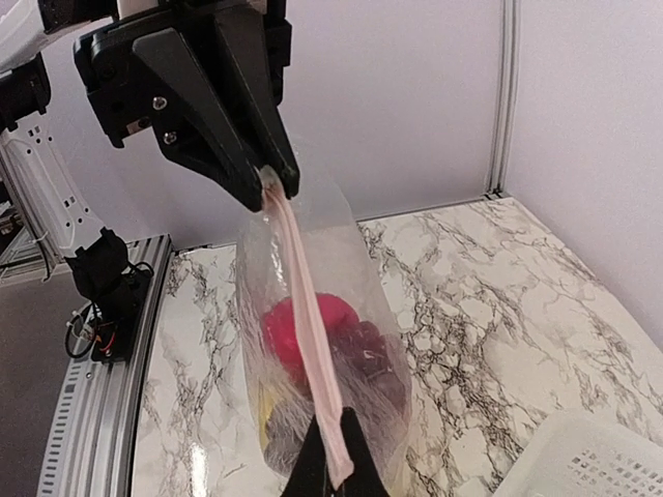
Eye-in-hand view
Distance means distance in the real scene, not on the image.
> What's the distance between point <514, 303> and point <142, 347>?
Approx. 53.7 centimeters.
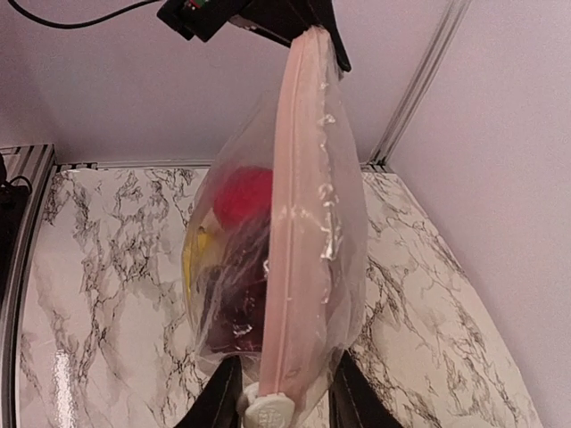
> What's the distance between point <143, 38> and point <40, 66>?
Approx. 18.3 centimeters.
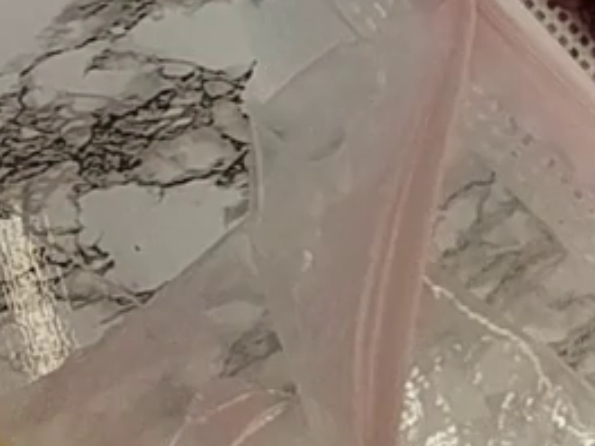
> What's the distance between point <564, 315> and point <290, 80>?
Approx. 16.0 centimeters.
